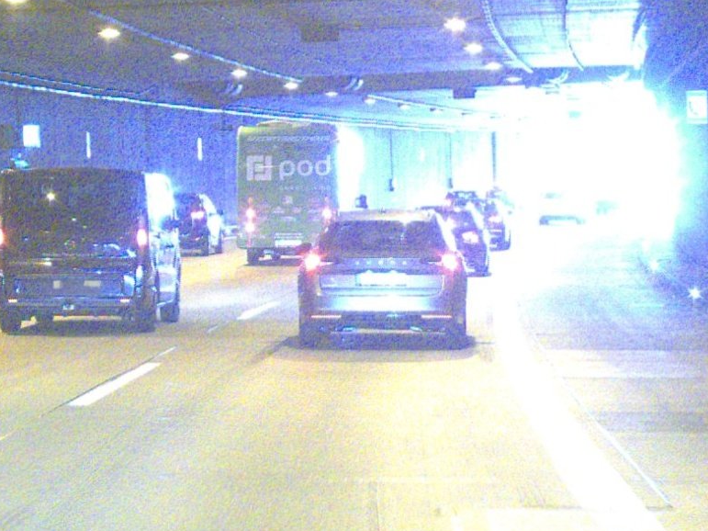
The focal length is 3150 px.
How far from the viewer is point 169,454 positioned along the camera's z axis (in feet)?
63.2

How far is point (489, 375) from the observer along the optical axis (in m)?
28.0

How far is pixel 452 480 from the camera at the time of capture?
17442 millimetres

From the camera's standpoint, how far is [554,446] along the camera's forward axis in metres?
19.9

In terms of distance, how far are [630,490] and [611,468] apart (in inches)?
56.4

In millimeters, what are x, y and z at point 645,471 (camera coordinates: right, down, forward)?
(1671, 1175, 18085)

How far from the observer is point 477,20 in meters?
61.3

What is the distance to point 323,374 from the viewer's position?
28161mm

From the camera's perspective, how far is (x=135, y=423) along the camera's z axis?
22.0 meters

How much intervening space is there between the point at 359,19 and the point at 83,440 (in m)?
43.9

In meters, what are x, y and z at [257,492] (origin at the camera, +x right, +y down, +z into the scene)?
(-0.51, 1.20, 16.73)

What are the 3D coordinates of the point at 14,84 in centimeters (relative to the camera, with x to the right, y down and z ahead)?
(-794, -419, 7344)

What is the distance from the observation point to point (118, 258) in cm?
3572

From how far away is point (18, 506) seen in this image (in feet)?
52.1
